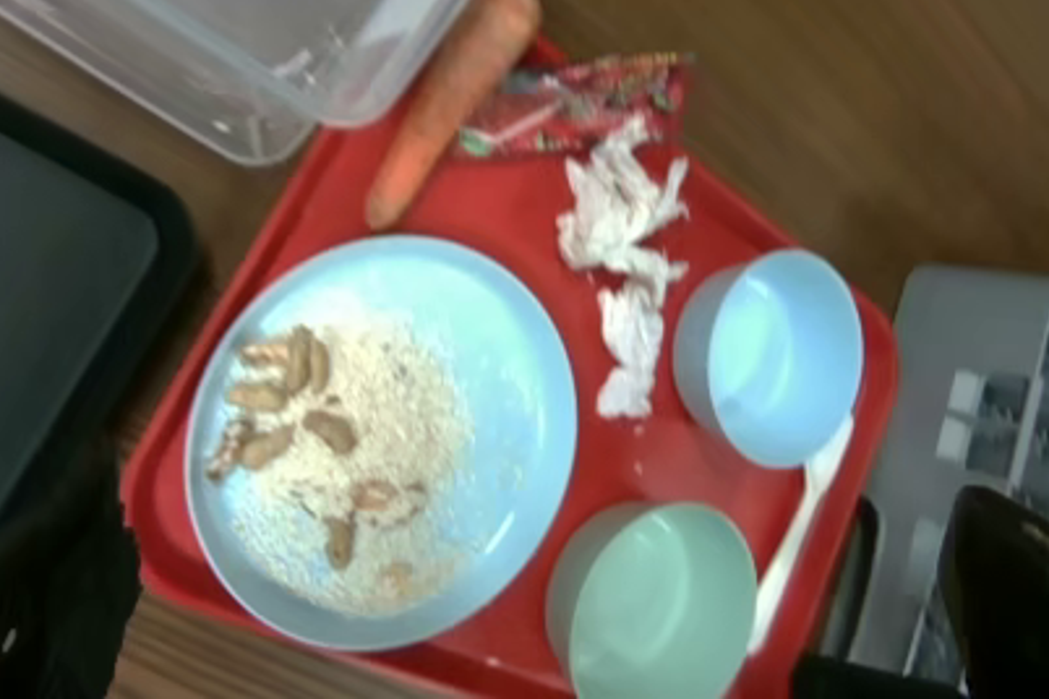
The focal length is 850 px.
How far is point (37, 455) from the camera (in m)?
0.323
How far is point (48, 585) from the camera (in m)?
0.080
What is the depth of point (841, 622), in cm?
52.3
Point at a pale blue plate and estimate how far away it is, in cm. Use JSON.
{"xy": [413, 277], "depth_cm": 39.6}
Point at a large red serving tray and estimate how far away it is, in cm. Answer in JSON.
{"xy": [494, 202], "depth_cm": 42.7}
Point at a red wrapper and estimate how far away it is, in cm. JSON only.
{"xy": [557, 108], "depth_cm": 42.9}
